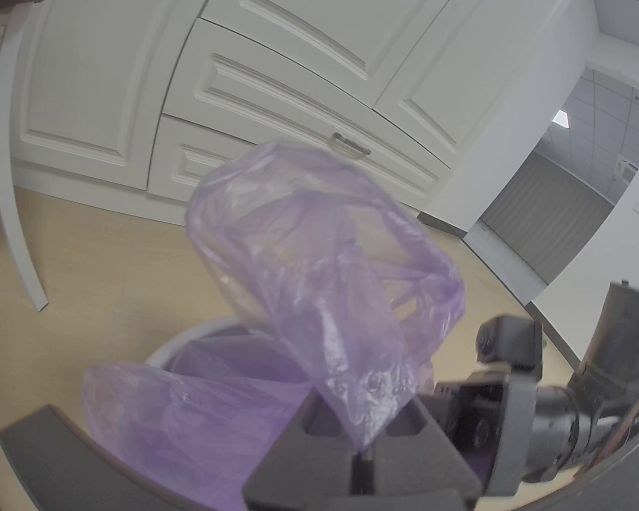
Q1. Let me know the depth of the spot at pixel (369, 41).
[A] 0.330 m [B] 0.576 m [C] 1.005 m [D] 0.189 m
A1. A

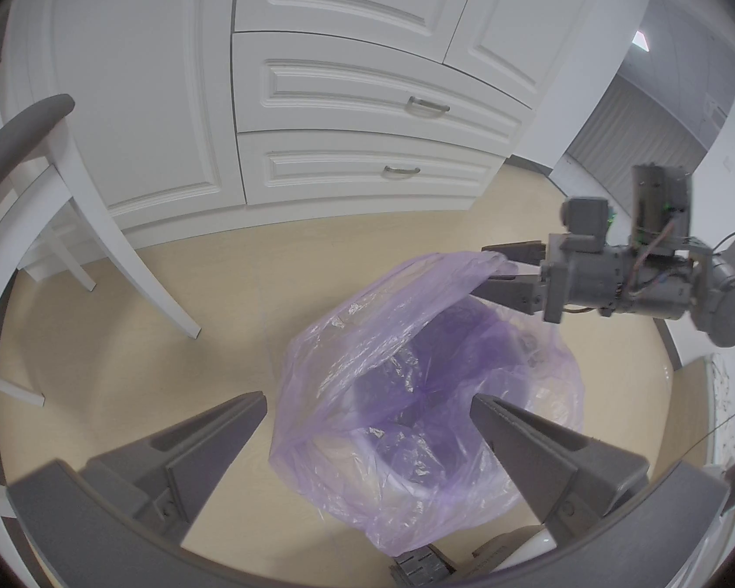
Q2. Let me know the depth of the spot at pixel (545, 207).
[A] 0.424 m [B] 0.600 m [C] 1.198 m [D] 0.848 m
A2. C

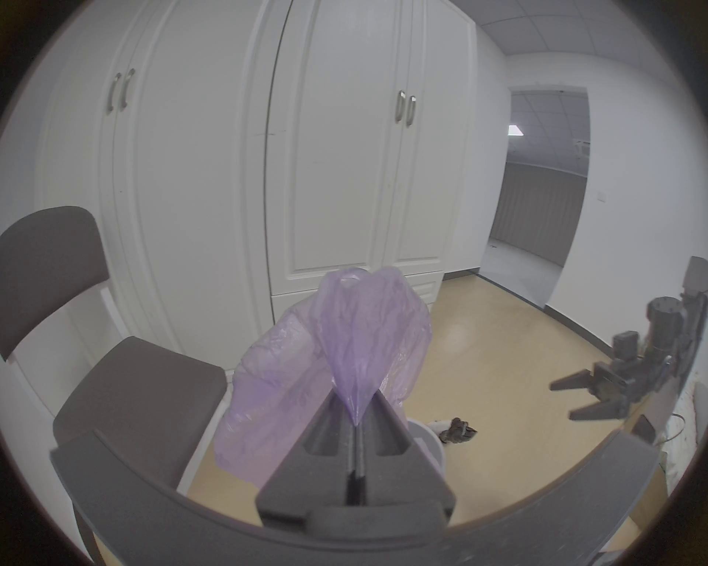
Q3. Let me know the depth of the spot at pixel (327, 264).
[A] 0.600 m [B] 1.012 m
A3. A

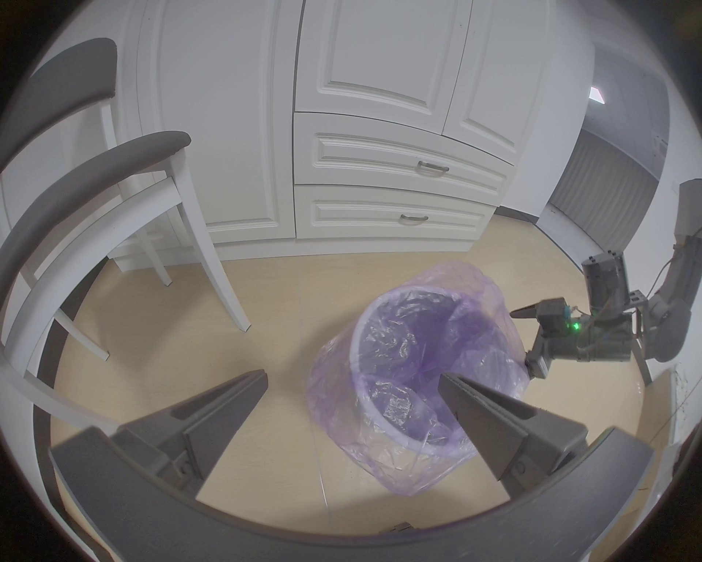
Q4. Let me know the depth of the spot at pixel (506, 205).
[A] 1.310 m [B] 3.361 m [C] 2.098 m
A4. A

